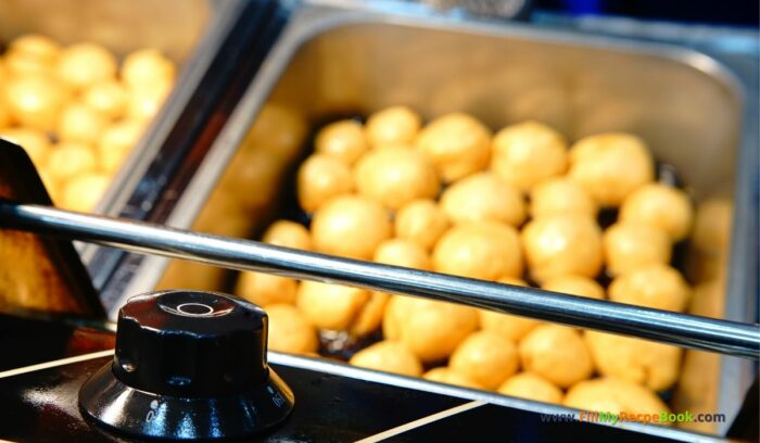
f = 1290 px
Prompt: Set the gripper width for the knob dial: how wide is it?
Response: approximately 5.5 centimeters

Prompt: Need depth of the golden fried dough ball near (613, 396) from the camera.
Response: approximately 60.3 centimeters

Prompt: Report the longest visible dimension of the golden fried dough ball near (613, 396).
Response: approximately 4.7 centimeters

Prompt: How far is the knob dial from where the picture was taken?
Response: approximately 37.5 centimeters

